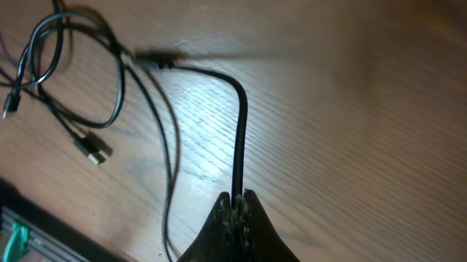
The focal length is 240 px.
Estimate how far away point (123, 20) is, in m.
0.19
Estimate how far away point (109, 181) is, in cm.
26.1
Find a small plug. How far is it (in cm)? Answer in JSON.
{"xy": [83, 143], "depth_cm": 23.8}
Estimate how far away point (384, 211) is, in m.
0.19
